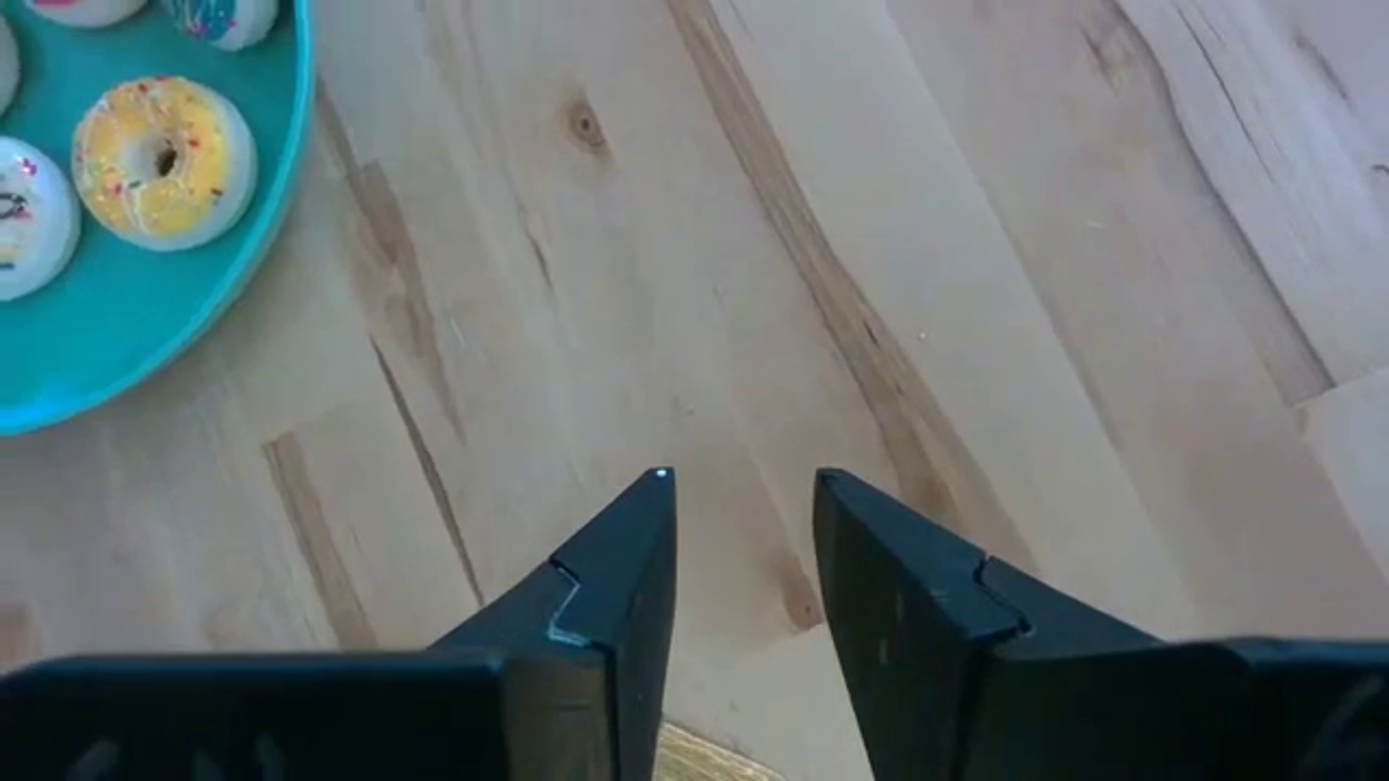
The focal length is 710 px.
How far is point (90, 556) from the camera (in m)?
0.21
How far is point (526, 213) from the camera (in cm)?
20.5
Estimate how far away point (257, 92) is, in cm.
20.7
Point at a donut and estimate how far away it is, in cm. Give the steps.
Location: (161, 142)
Edges: (72, 163), (255, 163)
Span in pixels = 255 - 72 = 183 px
Physical span ~ 4.9 cm
Distance = focal length * physical span / span in pixels = 710 * 4.9 / 183 = 19.0 cm
